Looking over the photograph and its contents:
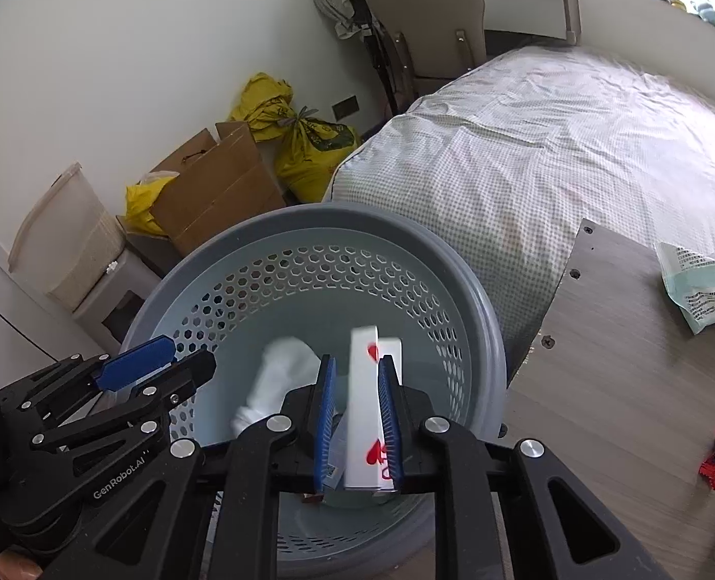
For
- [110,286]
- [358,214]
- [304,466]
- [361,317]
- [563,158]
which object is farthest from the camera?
[110,286]

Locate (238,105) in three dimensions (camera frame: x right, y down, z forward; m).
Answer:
(-0.462, -0.720, 1.008)

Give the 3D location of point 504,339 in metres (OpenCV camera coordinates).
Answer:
(0.181, 0.061, 0.354)

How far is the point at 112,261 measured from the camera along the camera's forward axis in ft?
2.246

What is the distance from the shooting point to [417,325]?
25.9cm

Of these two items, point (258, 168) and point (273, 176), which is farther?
point (273, 176)

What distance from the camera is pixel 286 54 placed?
1033 mm

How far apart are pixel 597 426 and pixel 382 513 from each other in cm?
26.2

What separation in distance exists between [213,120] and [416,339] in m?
1.164

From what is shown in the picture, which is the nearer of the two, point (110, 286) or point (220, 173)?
point (110, 286)

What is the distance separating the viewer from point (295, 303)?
31.2cm

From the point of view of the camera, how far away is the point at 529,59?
0.696 metres

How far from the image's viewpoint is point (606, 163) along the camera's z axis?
350mm

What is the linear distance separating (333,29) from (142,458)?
1.632 meters

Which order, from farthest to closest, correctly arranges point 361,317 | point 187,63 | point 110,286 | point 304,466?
point 187,63 > point 110,286 > point 361,317 > point 304,466

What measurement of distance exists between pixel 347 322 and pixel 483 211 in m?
0.214

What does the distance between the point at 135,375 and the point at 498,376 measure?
0.198 metres

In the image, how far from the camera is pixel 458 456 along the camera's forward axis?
61mm

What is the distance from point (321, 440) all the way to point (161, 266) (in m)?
1.190

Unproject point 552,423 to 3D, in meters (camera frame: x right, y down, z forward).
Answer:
(0.101, 0.069, 0.128)

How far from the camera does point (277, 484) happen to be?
0.062 metres

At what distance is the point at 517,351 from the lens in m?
0.345

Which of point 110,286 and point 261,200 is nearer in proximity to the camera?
point 110,286
